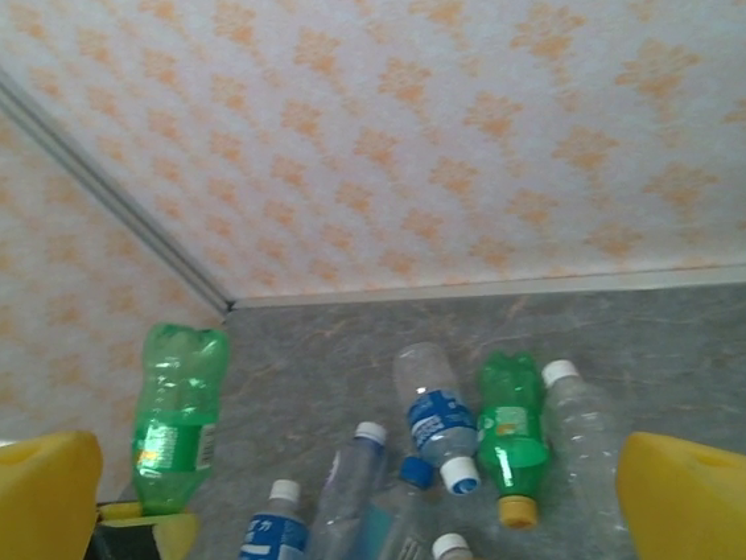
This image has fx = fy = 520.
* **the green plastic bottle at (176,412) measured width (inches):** 2.1
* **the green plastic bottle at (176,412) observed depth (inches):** 14.1
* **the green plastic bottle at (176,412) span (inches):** 5.2
